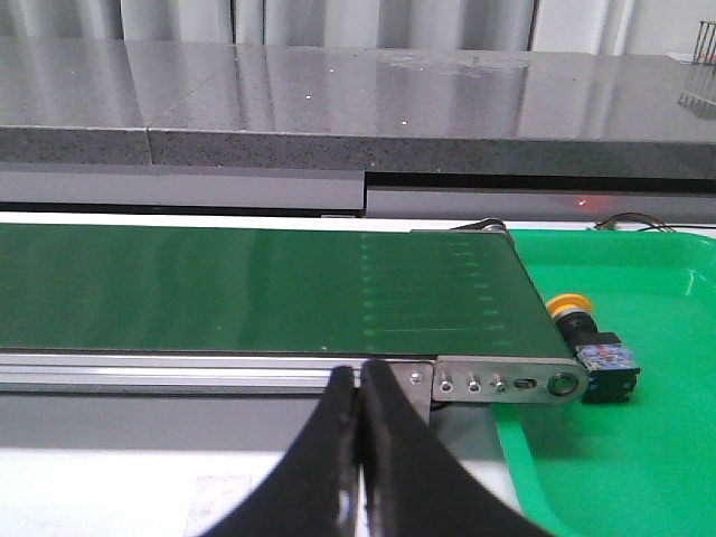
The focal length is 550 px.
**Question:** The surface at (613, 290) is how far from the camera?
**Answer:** From the viewpoint of this photo, the surface at (613, 290) is 48.9 cm away.

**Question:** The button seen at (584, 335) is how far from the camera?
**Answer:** From the viewpoint of this photo, the button seen at (584, 335) is 37.7 cm away.

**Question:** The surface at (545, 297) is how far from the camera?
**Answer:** From the viewpoint of this photo, the surface at (545, 297) is 47.8 cm away.

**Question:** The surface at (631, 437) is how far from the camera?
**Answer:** From the viewpoint of this photo, the surface at (631, 437) is 33.7 cm away.

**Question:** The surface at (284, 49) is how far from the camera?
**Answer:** From the viewpoint of this photo, the surface at (284, 49) is 108.1 cm away.

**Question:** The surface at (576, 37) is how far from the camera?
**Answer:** From the viewpoint of this photo, the surface at (576, 37) is 113.9 cm away.

